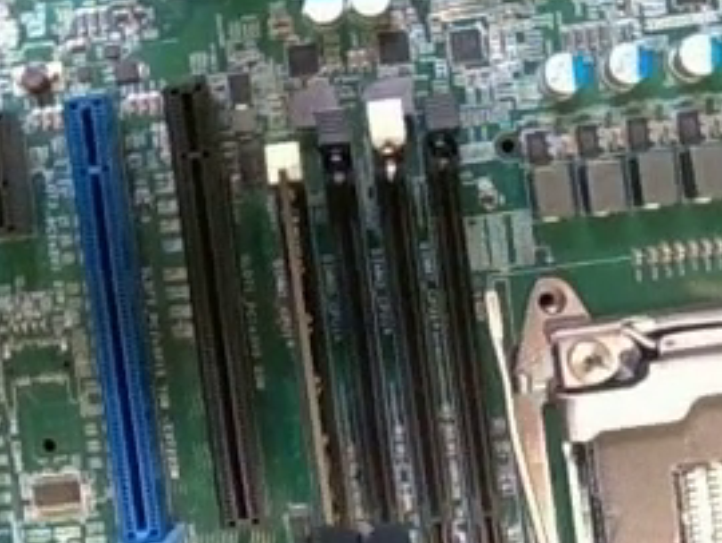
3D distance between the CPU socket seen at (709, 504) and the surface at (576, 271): 5.4 centimeters.
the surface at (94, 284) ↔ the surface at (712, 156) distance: 12.4 centimeters.
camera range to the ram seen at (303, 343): 21.2 centimeters.
